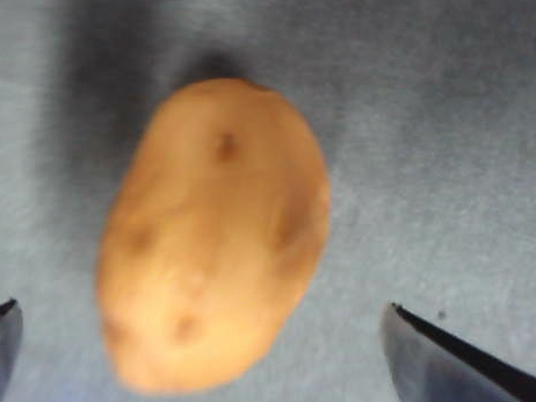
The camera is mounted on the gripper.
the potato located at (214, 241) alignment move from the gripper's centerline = 0 centimetres to the right / 2 centimetres up
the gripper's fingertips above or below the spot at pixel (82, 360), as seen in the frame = above
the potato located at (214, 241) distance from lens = 13 centimetres
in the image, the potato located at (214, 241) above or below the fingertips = above
